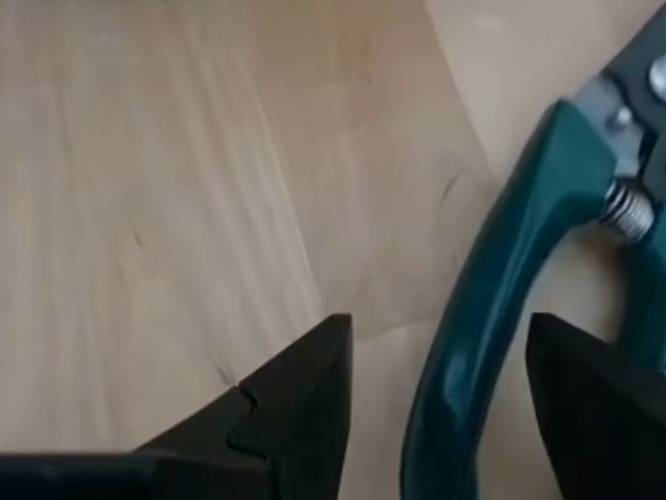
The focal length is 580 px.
Has pixel (563, 290) got more than 8 inches of space between it and the camera? Reply YES or NO. NO
Has the pruning shears @ (568, 177) got more than 3 inches of space between it and the camera? Reply YES or NO. YES
Has pixel (202, 77) got more than 3 inches of space between it and the camera? Reply YES or NO. YES
Has pixel (45, 20) got more than 2 inches of space between it and the camera? Reply YES or NO. YES
Has pixel (502, 233) got more than 8 inches of space between it and the camera? Reply YES or NO. NO
Has pixel (381, 311) got more than 2.1 inches of space between it and the camera? Reply YES or NO. YES
